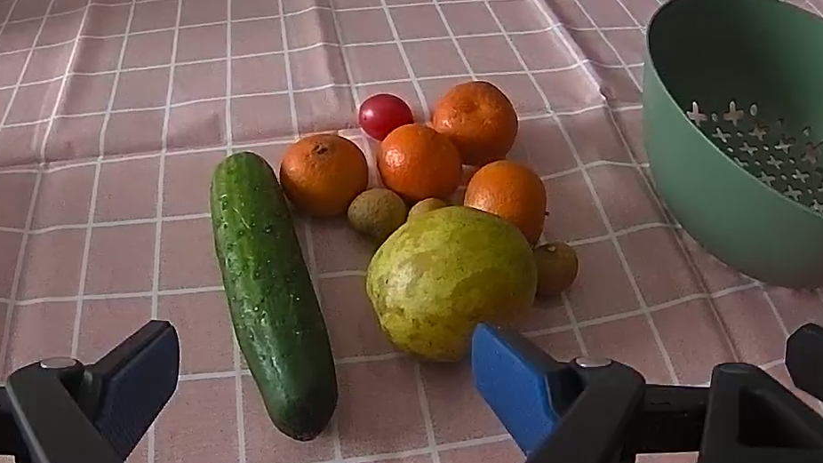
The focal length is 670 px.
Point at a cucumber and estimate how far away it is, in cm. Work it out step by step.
Pixel: (272, 282)
Edge pixels: (228, 310), (313, 283)
Apparent size = √((313 − 228)² + (310 − 283)²) = 89 px
Real size ≈ 3.7 cm
Depth = focal length × real size / apparent size = 670 × 3.7 / 89 = 27.9 cm
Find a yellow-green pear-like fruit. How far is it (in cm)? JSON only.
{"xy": [451, 282], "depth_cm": 24.0}
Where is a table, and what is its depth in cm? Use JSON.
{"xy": [162, 43], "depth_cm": 45.1}
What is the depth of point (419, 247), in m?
0.25
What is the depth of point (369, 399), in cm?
26.5
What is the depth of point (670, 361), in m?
0.27
